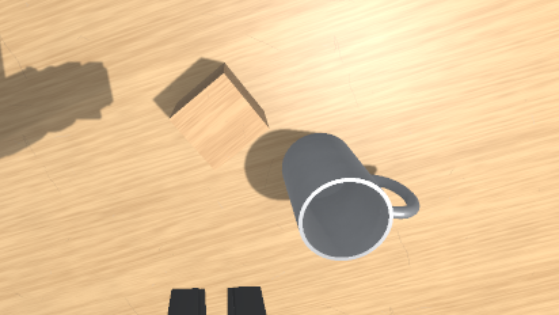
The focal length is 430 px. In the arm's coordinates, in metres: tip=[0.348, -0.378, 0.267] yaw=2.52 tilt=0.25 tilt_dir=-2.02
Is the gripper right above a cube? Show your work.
Cube: at (219, 117)
Spot straight below the gripper: (224, 113)
Error right in the picture ≈ -0.005 m
Error up in the picture ≈ -0.002 m
Picture right, in the arm's axes = (cos(yaw), sin(yaw)) = (cos(2.52), sin(2.52)) = (-0.813, 0.582)
Picture up, in the arm's axes = (-sin(yaw), cos(yaw)) = (-0.582, -0.813)
Move = error right · picture right + error up · picture up = -0.005 · (-0.813, 0.582) + (-0.002) · (-0.582, -0.813) = (0.005, -0.001) m
New position = tip + move = (0.348, -0.378) + (0.005, -0.001) = (0.353, -0.379) m
Distance to move = √(0.005² + (-0.001)²) = 0.005 m
Lined up (within 0.02 m)? 0.005 < 0.02, so yes
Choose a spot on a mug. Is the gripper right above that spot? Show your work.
Mug: at (339, 207)
Spot straight below the gripper: (224, 113)
Error right in the picture ≈ 0.106 m
Error up in the picture ≈ -0.096 m
Picture right, in the arm's axes = (cos(yaw), sin(yaw)) = (cos(2.52), sin(2.52)) = (-0.813, 0.582)
Picture up, in the arm's axes = (-sin(yaw), cos(yaw)) = (-0.582, -0.813)
Move = error right · picture right + error up · picture up = 0.106 · (-0.813, 0.582) + (-0.096) · (-0.582, -0.813) = (-0.030, 0.140) m
New position = tip + move = (0.348, -0.378) + (-0.030, 0.140) = (0.318, -0.238) m
Distance to move = √((-0.030)² + 0.140²) = 0.143 m
Lined up (within 0.02 m)? 0.143 ≥ 0.02, so no
